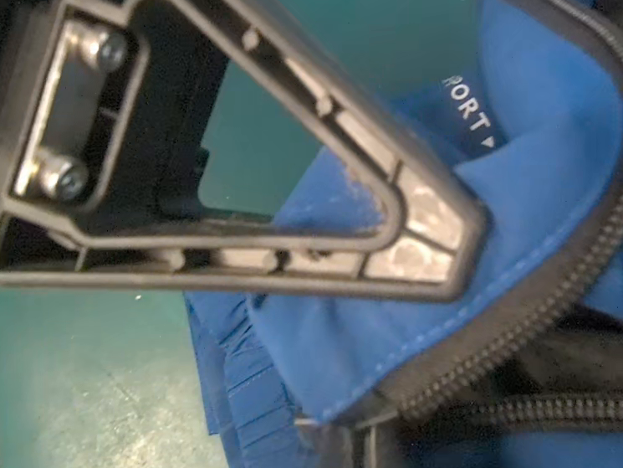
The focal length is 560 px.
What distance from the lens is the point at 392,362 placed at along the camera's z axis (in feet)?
0.309

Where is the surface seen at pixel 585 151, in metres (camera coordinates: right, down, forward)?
(0.045, -0.013, 0.088)

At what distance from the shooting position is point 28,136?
3.56 inches

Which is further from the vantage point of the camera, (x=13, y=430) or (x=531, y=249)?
(x=13, y=430)

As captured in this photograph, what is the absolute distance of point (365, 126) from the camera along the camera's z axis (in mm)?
86

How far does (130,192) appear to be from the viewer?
102 millimetres

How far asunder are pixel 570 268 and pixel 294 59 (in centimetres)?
5.2

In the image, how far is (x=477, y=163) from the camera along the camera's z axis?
3.54 inches

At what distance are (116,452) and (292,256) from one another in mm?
261

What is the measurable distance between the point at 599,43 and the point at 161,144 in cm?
8.6

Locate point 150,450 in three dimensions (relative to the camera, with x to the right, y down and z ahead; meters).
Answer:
(-0.081, 0.099, 0.314)

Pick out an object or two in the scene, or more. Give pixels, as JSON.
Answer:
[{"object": "white lettering", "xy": [468, 108]}]

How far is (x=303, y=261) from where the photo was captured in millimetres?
96

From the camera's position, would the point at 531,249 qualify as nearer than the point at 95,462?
Yes

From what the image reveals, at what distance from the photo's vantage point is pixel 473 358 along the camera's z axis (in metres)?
0.092

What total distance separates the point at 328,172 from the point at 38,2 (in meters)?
0.053

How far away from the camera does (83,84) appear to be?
0.295 ft
